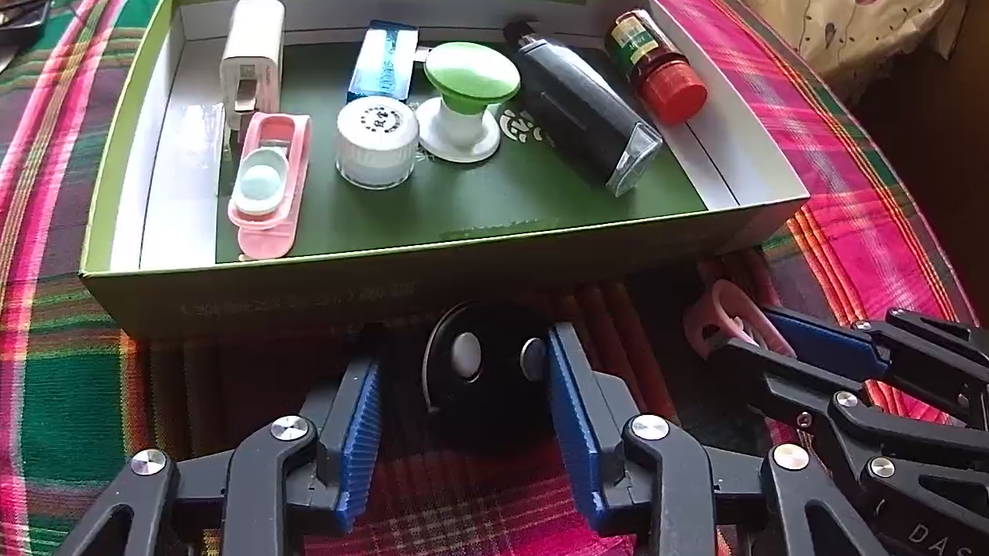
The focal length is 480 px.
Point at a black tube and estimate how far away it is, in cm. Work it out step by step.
Position in the image: (578, 105)
Edge pixels: (545, 131), (601, 75)
Apparent size = sqrt((601 - 545)**2 + (131 - 75)**2) = 79 px
Physical size ~ 3.1 cm
Depth = focal length * physical size / apparent size = 480 * 3.1 / 79 = 18.8 cm
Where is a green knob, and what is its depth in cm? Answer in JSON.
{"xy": [469, 99], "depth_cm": 15.1}
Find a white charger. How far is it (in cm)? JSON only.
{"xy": [251, 54], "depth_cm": 13.8}
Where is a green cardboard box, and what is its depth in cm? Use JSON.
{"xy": [279, 299], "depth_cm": 10.7}
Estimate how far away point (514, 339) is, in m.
0.113
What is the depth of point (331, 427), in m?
0.079
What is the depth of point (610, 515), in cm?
6.4
